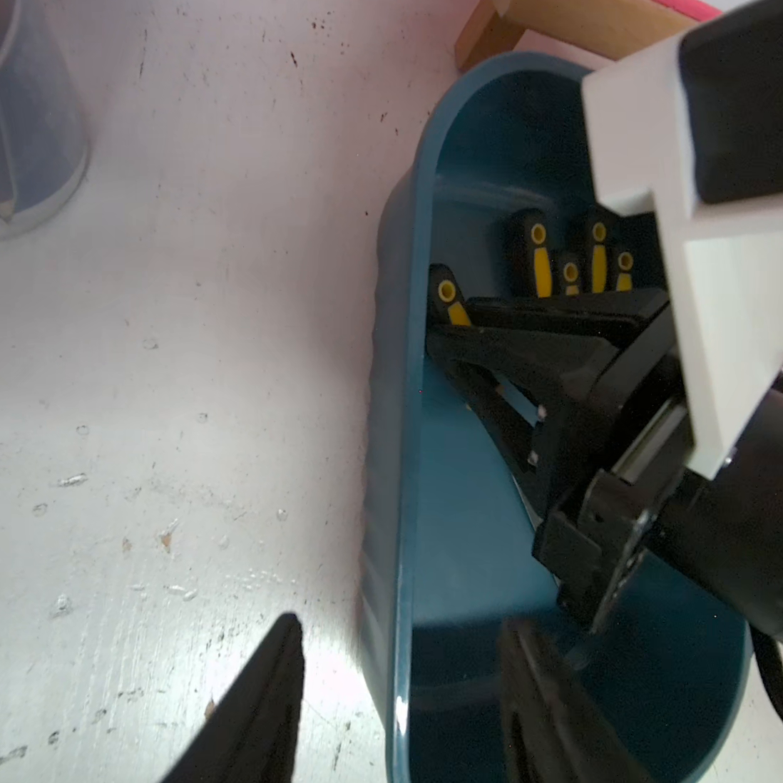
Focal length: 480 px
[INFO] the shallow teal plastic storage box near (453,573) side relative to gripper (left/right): Right.
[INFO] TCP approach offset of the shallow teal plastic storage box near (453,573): 3.5in.
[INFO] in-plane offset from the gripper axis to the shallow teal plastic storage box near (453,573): 0.9in to the right and 3.2in down.
